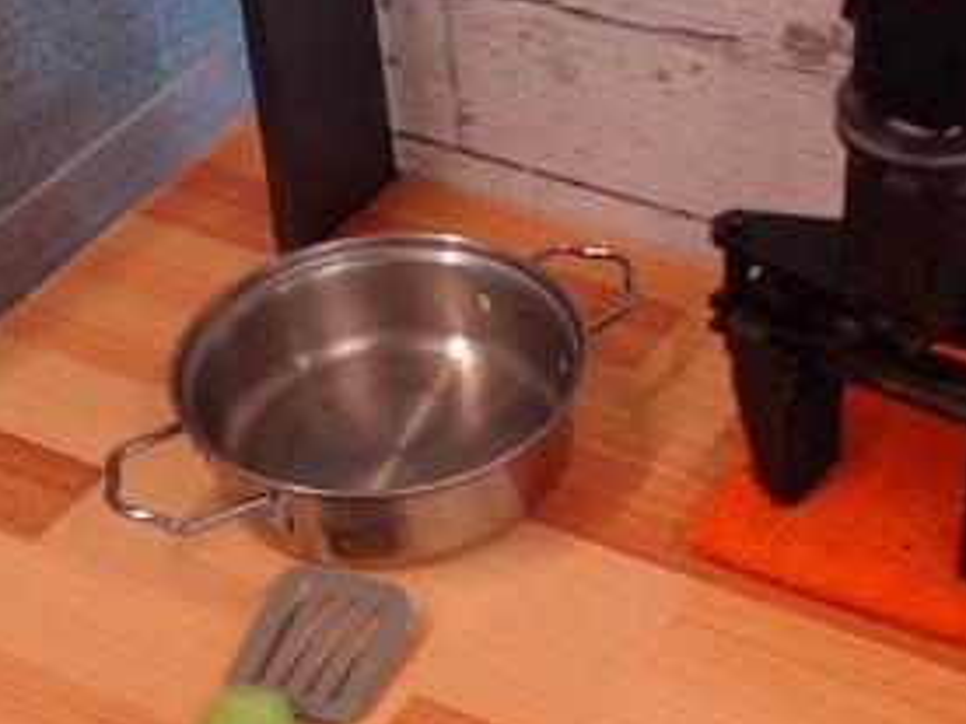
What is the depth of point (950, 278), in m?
0.442
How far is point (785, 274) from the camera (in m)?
0.470
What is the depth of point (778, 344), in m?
0.479
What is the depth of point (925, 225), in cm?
43.8
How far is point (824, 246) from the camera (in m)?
0.476
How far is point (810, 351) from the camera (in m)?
0.484
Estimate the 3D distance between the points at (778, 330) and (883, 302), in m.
0.034
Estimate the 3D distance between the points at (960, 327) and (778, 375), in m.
0.047
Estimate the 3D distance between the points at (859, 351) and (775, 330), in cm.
2.0
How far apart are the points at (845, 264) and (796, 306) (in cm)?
3.1
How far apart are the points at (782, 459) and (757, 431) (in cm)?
1.0
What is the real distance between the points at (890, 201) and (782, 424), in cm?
7.1
